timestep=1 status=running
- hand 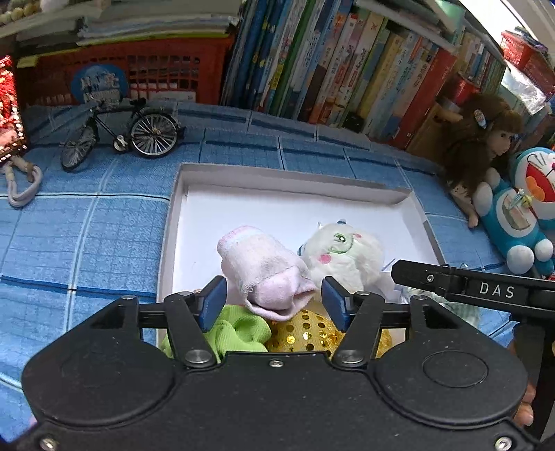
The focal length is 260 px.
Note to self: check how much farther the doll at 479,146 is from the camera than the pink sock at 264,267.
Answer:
around 18.6 cm
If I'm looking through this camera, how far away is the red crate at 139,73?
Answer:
around 27.6 cm
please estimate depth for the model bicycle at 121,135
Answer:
around 26.9 cm
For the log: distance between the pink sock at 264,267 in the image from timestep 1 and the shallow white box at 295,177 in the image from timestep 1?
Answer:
around 14.6 cm
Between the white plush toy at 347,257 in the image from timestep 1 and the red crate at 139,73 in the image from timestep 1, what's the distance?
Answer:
around 34.4 cm
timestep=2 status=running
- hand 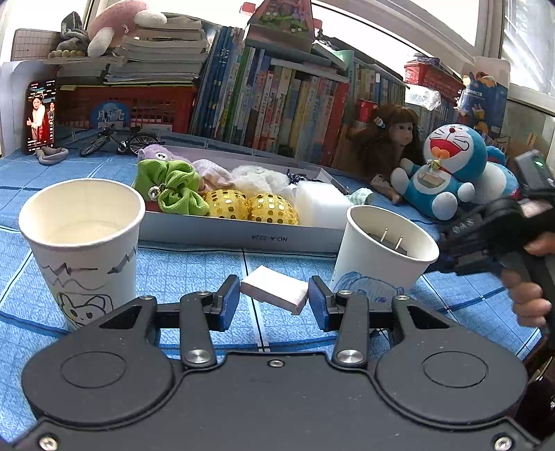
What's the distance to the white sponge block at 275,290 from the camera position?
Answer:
around 14.4 cm
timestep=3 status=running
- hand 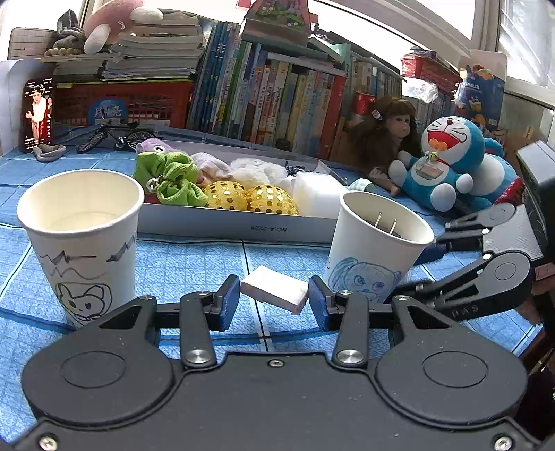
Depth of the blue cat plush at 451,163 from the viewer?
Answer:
around 45.1 cm
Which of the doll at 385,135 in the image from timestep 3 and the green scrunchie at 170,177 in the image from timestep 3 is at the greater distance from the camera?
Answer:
the doll
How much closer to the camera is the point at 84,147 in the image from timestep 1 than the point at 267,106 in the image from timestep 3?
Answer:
34.1 cm
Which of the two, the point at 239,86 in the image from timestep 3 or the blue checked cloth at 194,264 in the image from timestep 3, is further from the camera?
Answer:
the point at 239,86 in the image from timestep 3
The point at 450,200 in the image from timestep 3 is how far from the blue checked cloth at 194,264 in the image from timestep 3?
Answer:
around 45.9 cm
